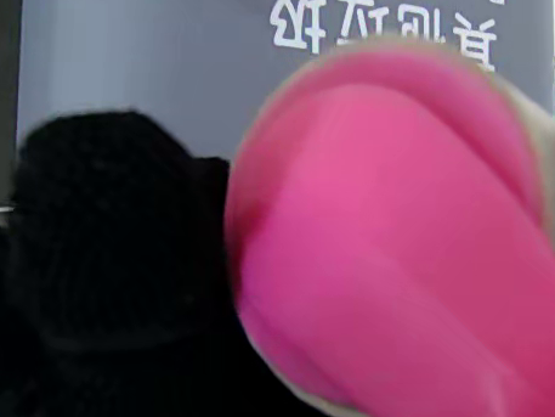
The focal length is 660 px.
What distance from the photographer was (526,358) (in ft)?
0.230

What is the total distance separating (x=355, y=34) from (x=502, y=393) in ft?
0.557

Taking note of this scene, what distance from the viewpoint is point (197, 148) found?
0.202 m

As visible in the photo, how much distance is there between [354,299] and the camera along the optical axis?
7.7 centimetres

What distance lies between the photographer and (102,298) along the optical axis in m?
0.075

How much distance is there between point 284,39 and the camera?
8.34 inches

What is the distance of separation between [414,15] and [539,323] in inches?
7.16

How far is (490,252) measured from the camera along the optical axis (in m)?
0.073

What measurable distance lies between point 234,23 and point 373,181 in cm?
14.0

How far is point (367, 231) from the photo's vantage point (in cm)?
7.6

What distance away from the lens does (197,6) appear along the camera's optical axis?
0.201 meters

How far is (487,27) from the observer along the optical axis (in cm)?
24.8

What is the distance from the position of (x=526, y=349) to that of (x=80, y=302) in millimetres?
49

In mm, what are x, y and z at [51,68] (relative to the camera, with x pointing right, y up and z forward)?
(-66, 41, 207)

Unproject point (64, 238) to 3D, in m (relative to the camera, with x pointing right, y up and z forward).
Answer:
(-0.023, -0.003, 0.075)

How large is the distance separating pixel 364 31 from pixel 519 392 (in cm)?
17.2

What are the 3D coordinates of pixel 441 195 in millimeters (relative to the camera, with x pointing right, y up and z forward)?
(19, 1, 75)
